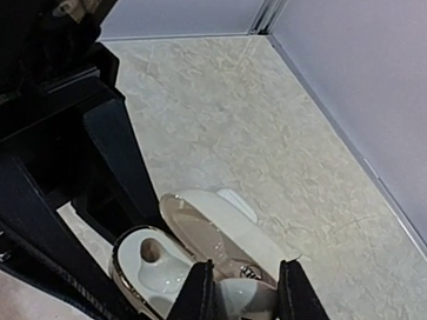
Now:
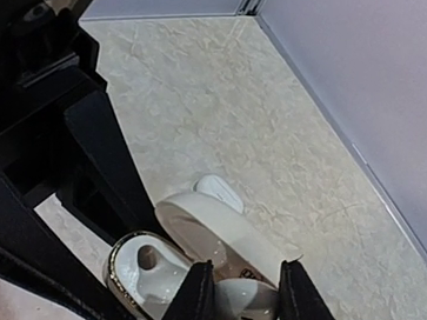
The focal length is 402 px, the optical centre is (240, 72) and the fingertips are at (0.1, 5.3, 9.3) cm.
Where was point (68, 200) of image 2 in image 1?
[83, 207]
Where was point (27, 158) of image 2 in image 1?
[47, 160]
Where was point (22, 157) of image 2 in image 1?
[43, 156]
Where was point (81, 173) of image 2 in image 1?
[96, 176]
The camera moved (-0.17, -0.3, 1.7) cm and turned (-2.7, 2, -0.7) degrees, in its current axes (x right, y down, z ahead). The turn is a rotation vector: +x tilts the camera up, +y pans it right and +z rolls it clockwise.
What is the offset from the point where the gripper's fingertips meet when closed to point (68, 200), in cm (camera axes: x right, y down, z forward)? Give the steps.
Same point in image 1: (83, 207)
Lens distortion: too large to triangulate
Estimated depth: about 14.9 cm
Right of the camera: about -7.0 cm
Down from the camera: about 5.3 cm
Offset = (right, down, depth) - fingertips = (-7.0, 5.3, 14.9) - (0.1, 5.3, 9.3) = (-7.1, 0.0, 5.6) cm
Would closing now pinch that exact spot? no
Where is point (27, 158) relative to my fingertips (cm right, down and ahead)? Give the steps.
Same point in image 1: (47, 160)
Lens distortion: large, but it has little effect on this depth
Without the rotation = (47, 160) rotated by (2.7, -2, 0.7) degrees = (30, 139)
Disparity in y = 139 - 158 = -19 px
Pixels from centre = 139 - 72 = 67 px
Depth = (focal length * move down - pixels from centre * move ahead) / disparity = (402 * (-0.3) - 67 * 1.7) / (-19) = (-120.6 - 113.9) / (-19) = -234.5 / (-19) = 12.3 cm
Right of the camera: about -7.3 cm
Down from the camera: about 3.0 cm
Offset = (right, down, depth) - fingertips = (-7.3, 3.0, 12.3) - (0.1, 5.3, 9.3) = (-7.4, -2.3, 3.0) cm
Would closing now pinch that exact spot? no
